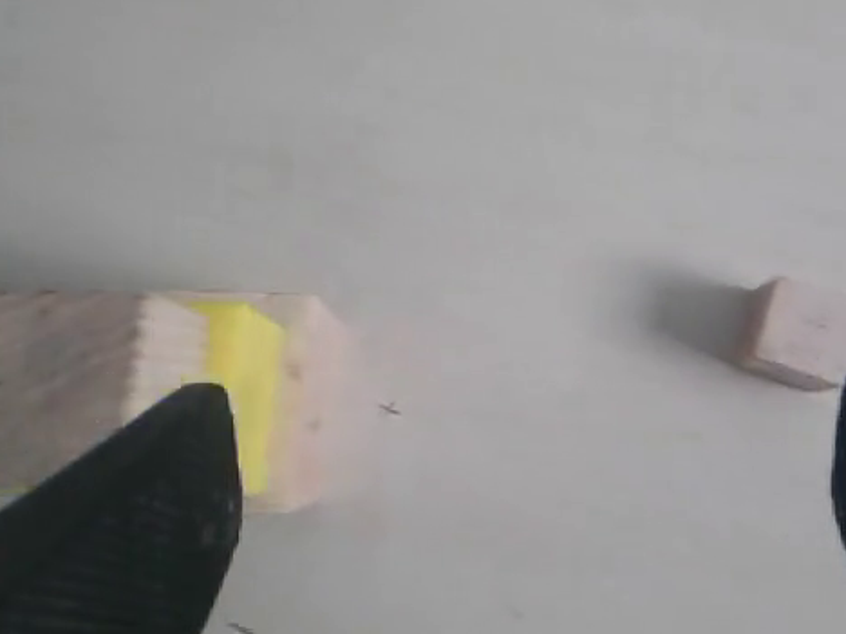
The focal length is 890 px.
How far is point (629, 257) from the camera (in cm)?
43.1
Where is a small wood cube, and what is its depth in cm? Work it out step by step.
Pixel: (803, 329)
Endpoints: (787, 384), (815, 286)
Size in the image = √((815 - 787)² + (384 - 286)²) = 102 px
Actual size ≈ 4.6 cm
Depth = focal length · actual size / size in the image = 890 · 4.6 / 102 = 40.1 cm
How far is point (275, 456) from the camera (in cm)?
32.5
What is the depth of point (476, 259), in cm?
42.8
